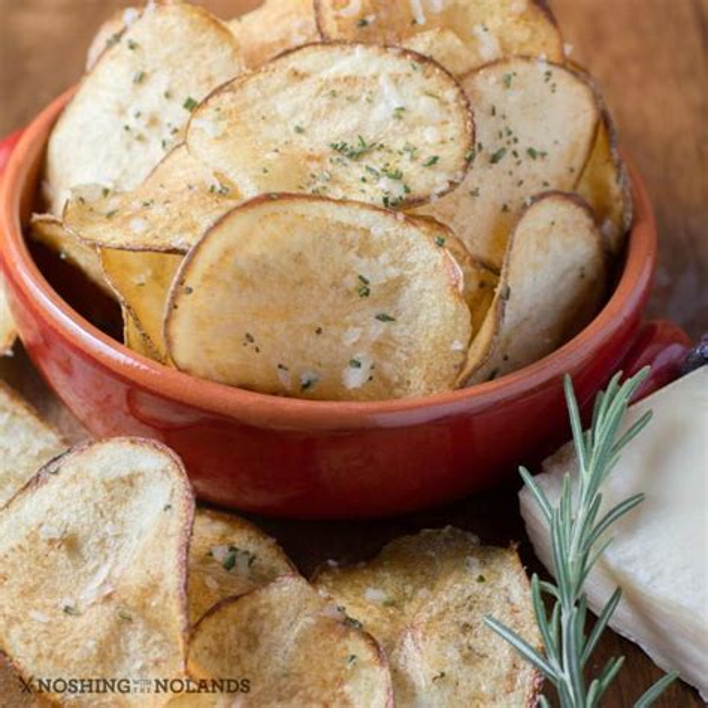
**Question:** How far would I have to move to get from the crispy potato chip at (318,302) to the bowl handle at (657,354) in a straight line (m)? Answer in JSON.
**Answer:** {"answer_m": 0.096}

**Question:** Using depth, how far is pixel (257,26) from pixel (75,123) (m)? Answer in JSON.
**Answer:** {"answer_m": 0.048}

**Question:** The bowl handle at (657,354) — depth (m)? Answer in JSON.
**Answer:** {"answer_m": 0.468}

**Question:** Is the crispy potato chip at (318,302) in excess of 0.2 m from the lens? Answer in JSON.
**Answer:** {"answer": true}

